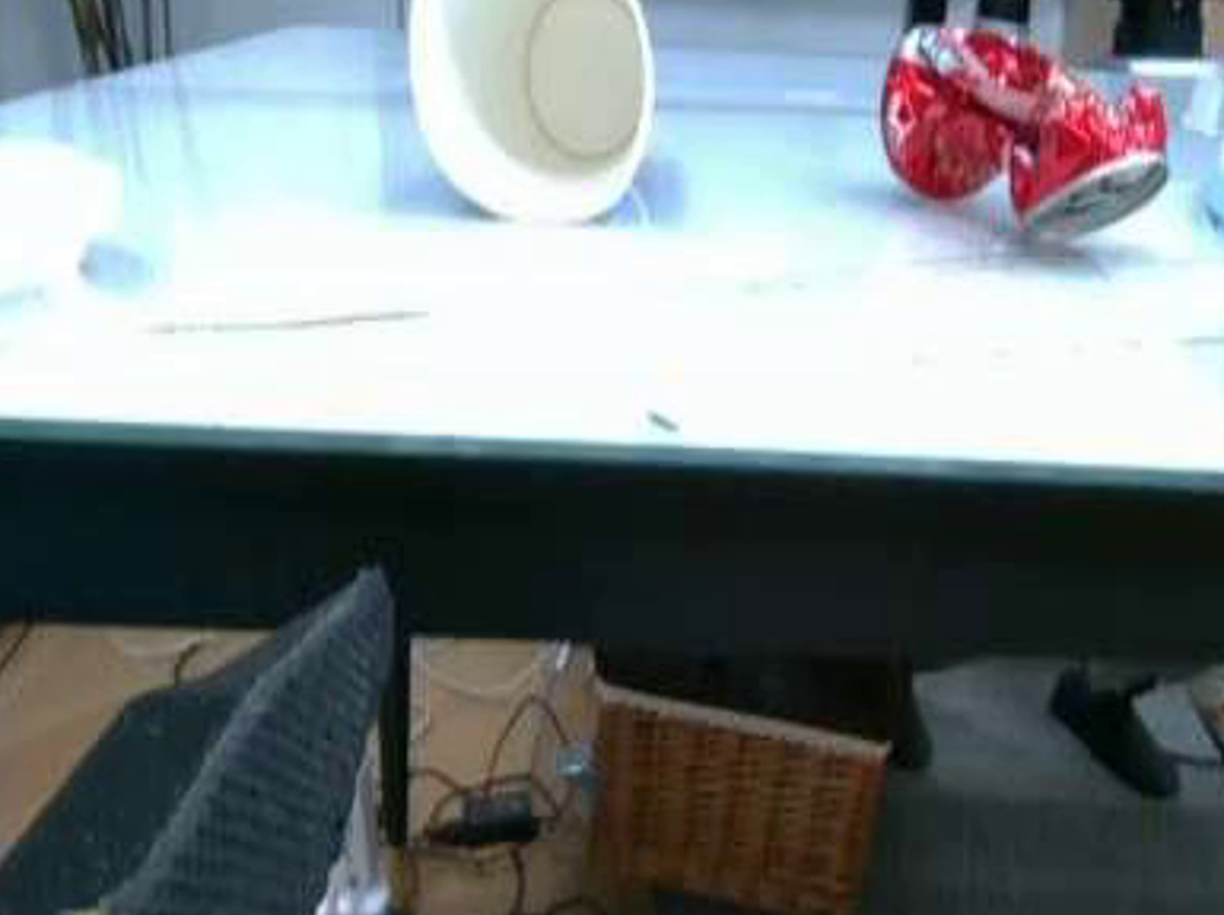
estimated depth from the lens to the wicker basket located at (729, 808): 106cm
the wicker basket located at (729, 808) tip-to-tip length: 28cm
